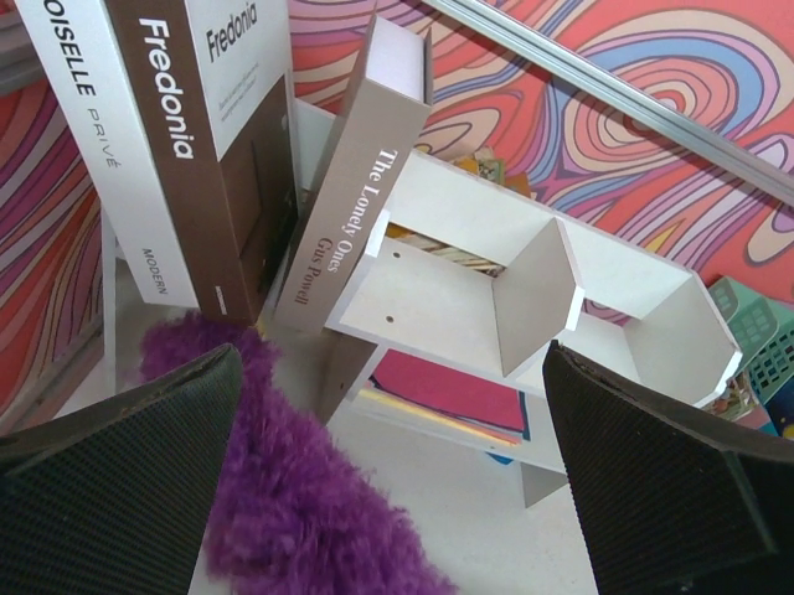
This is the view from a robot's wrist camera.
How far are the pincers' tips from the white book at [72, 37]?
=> That's about 23.3 centimeters.
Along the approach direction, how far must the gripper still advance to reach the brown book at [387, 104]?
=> Around 17.7 centimeters to go.
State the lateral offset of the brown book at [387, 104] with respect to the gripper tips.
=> Probably 0.3 centimeters to the left.
